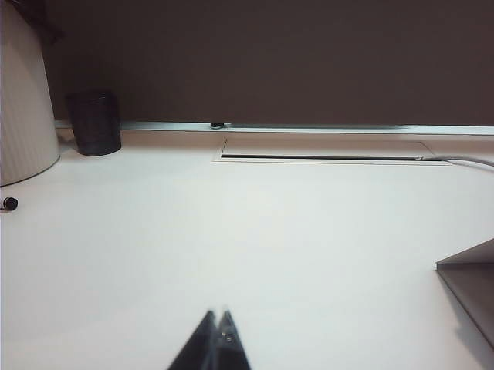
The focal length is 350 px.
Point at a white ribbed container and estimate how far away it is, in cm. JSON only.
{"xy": [23, 99], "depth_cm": 48.4}
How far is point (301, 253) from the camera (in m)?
0.369
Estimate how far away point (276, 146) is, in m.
0.640
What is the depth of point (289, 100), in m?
0.666
